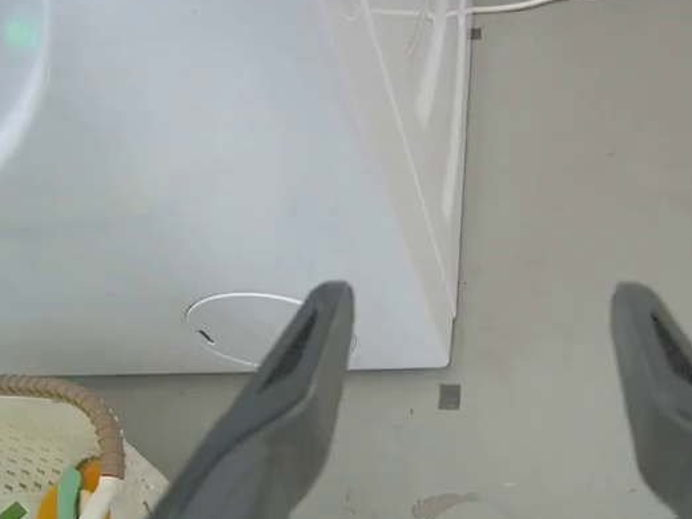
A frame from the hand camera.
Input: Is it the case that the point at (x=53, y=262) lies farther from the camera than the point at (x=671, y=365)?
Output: Yep
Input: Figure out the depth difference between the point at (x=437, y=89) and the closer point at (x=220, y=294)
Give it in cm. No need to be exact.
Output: 7 centimeters
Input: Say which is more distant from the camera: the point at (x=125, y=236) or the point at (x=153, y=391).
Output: The point at (x=153, y=391)
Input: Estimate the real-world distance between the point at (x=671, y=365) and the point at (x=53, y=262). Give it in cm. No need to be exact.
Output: 40 centimeters
